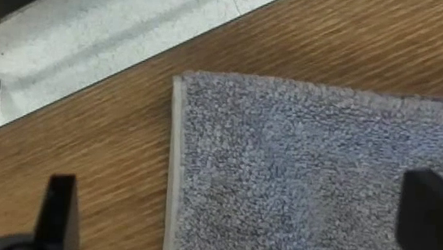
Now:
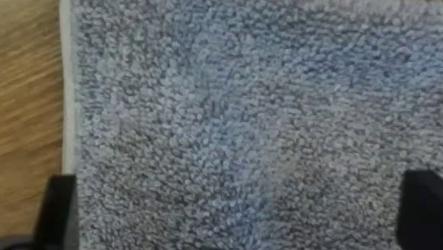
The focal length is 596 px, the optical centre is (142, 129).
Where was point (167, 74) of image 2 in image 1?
[246, 149]
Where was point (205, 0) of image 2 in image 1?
[271, 100]
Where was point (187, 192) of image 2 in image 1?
[259, 227]
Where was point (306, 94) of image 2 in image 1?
[340, 160]
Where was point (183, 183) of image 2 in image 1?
[256, 221]
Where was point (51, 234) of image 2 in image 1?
on the gripper
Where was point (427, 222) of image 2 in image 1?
on the gripper
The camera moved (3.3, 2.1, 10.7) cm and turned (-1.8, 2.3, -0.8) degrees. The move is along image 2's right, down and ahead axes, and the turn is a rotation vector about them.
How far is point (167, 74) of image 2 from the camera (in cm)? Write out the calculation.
Same point in image 1: (246, 149)
Lens distortion: small
Without the rotation = (246, 149) rotated by (1.8, -2.3, 0.8) degrees = (221, 131)
Shift in y = 131 - 74 = 57 px
Pixels from centre = 131 - 129 = 2 px
Depth = (focal length * move down - pixels from centre * move ahead) / shift = (596 * 2.1 - 2 * 10.7) / 57 = (1251.6 - 21.4) / 57 = 1230.2 / 57 = 21.6 cm
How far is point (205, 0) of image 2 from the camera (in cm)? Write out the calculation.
Same point in image 1: (271, 100)
Lens distortion: small
Without the rotation = (271, 100) rotated by (1.8, -2.3, 0.8) degrees = (247, 83)
Shift in y = 83 - 0 = 83 px
Pixels from centre = 83 - 129 = -46 px
Depth = (focal length * move down - pixels from centre * move ahead) / shift = (596 * 2.1 - (-46) * 10.7) / 83 = (1251.6 - (-492.2)) / 83 = 1743.8 / 83 = 21.0 cm
